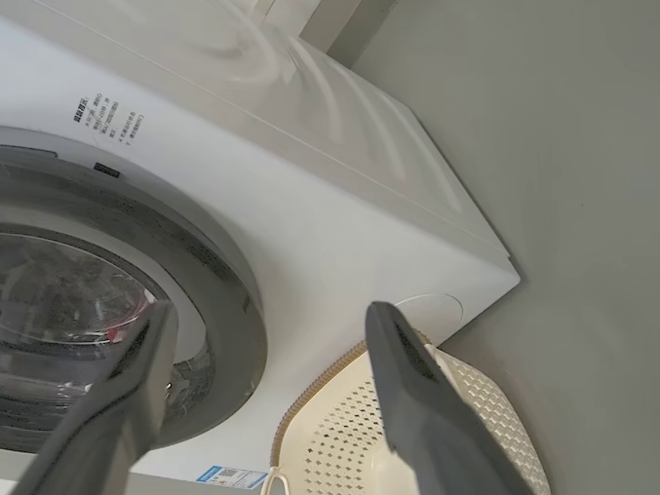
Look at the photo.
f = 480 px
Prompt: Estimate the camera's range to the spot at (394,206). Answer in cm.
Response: 49.4

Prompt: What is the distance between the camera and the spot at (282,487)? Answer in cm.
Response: 74.6

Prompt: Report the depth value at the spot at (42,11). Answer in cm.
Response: 33.2

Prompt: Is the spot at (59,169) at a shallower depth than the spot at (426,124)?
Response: Yes.

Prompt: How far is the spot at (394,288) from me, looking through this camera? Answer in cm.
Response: 54.7

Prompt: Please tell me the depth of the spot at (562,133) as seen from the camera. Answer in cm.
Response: 65.5

